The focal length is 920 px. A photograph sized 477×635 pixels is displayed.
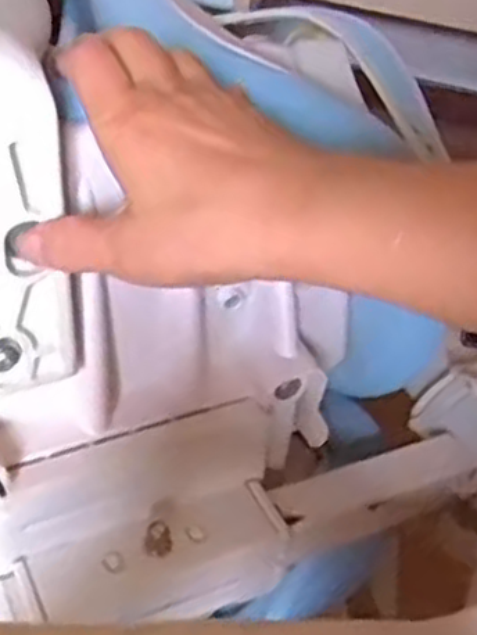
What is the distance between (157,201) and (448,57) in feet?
4.528

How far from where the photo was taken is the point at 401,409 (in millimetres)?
598

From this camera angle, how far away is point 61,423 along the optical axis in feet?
1.429

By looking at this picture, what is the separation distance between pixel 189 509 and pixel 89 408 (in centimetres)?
8.4

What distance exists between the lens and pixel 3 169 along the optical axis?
1.166ft

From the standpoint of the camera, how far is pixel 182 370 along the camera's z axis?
459 millimetres

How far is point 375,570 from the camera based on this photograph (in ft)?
2.102

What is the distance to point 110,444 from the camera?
1.472 ft

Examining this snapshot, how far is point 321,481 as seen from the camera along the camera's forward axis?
50.1cm

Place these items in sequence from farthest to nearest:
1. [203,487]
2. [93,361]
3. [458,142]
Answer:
[458,142]
[203,487]
[93,361]

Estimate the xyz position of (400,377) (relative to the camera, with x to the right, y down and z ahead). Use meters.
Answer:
(0.104, 0.038, 0.591)

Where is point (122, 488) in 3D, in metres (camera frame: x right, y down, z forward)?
(-0.054, 0.081, 0.456)

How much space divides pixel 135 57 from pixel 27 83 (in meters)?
0.049

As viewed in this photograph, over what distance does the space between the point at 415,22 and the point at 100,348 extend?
4.227 feet

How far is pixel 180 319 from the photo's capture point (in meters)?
0.454

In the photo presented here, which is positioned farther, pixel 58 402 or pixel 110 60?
pixel 58 402

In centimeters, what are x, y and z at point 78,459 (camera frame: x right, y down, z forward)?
(-7.3, 6.5, 44.1)

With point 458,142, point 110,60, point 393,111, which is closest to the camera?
point 110,60

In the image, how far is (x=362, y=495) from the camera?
511 millimetres

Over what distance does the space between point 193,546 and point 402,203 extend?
23.7 cm

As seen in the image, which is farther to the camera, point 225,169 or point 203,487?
point 203,487

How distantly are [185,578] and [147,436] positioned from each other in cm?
7.1

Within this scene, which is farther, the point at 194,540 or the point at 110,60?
the point at 194,540
